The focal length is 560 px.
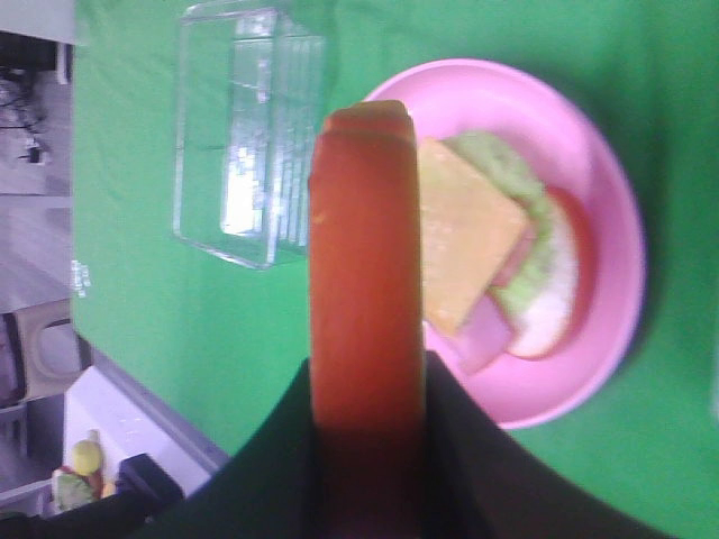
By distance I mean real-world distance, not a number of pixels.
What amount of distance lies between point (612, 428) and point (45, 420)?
10.877ft

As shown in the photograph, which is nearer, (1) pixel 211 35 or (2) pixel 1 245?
(1) pixel 211 35

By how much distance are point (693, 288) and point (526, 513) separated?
250 mm

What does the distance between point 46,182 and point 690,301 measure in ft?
9.78

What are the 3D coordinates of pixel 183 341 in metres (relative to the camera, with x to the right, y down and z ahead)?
(-0.183, 0.096, 0.588)

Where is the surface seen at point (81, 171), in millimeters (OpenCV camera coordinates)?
(-356, -100, 727)

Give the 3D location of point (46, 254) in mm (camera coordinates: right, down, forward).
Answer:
(-1508, 24, 2739)

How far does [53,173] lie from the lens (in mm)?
2666

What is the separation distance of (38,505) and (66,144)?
5.392 feet

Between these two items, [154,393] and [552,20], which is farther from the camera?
[154,393]

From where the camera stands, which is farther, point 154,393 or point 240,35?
point 154,393

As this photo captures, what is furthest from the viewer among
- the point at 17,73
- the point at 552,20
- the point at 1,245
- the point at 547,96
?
the point at 1,245

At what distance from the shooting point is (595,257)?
290mm

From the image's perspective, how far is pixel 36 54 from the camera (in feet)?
8.31

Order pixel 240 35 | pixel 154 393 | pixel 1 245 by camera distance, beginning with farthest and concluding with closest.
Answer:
pixel 1 245, pixel 154 393, pixel 240 35

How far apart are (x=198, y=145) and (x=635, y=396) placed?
420mm

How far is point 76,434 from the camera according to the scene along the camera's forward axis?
55.13 inches

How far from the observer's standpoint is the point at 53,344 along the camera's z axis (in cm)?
193.9

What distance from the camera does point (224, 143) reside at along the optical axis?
51.5 centimetres

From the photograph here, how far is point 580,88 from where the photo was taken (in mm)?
304

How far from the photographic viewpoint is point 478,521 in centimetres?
6.3

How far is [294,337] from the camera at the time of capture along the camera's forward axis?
469 mm

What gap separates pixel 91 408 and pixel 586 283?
136.1 cm
